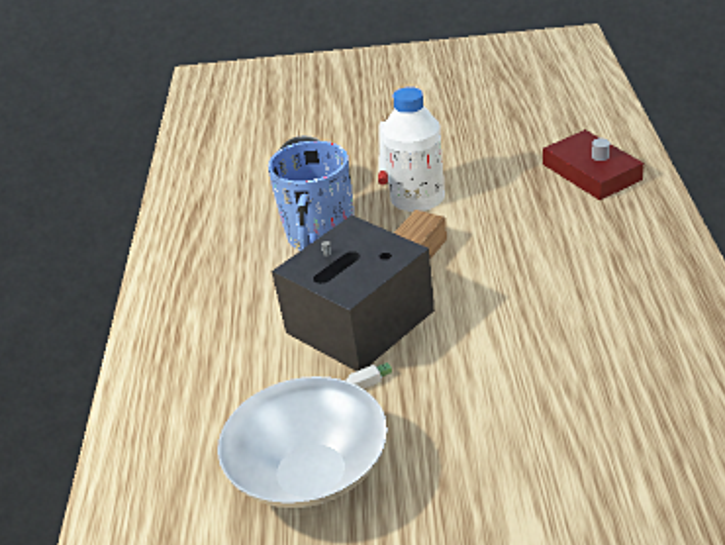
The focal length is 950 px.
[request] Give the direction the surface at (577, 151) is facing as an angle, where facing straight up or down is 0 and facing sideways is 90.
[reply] 0 degrees
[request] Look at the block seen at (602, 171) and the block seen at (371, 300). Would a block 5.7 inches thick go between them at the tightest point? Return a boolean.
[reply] True
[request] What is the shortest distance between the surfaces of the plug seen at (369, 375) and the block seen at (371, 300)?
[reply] 0.3 inches
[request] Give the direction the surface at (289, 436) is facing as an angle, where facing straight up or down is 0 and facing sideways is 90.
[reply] 38 degrees
